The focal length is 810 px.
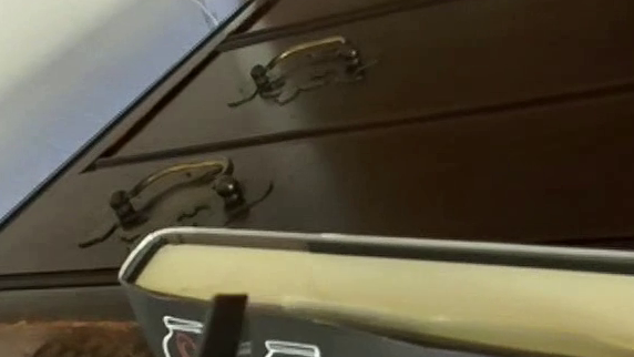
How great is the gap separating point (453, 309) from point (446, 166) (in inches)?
5.51

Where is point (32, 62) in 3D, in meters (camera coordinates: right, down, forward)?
(-0.286, -0.116, 0.827)

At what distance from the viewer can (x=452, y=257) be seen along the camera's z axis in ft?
0.616

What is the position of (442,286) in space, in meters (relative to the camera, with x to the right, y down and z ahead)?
(0.029, 0.025, 0.184)

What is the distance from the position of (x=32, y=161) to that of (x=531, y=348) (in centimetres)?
72.6

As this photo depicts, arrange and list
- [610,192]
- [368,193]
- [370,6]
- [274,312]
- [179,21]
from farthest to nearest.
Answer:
[179,21]
[370,6]
[368,193]
[610,192]
[274,312]

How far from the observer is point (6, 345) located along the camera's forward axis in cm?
32.0

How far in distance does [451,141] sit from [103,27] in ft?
2.228

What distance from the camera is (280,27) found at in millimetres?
582

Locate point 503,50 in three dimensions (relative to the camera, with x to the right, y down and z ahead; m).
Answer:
(0.093, -0.063, 0.407)

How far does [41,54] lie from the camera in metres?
0.840

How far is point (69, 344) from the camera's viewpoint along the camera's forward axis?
0.301m

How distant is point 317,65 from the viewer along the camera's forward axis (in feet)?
1.621

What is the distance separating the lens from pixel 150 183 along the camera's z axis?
39.2 cm

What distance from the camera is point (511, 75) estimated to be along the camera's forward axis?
0.375 m

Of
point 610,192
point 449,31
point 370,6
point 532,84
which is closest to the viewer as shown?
point 610,192

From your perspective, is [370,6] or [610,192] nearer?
[610,192]

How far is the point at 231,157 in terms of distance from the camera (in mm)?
401

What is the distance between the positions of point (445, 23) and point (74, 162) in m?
0.235

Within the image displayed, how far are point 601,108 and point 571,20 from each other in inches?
4.33

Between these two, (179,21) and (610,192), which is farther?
(179,21)

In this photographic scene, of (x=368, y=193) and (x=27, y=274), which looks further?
(x=27, y=274)
